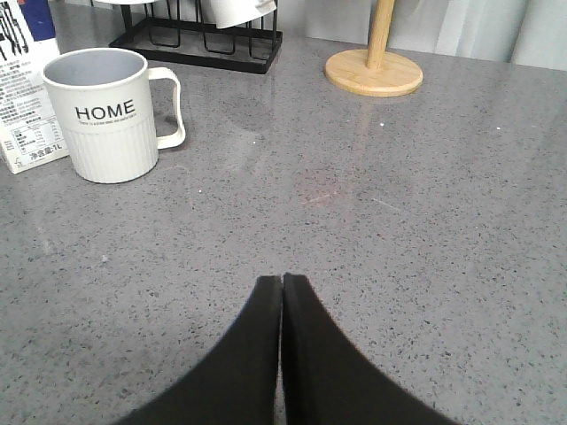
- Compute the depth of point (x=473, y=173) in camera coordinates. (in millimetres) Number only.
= 440
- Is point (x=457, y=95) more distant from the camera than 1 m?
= No.
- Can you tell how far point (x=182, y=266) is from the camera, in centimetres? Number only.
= 33
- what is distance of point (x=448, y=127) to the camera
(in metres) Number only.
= 0.51
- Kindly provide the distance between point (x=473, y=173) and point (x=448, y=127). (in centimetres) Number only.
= 9
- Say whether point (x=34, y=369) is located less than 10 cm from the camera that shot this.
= No.
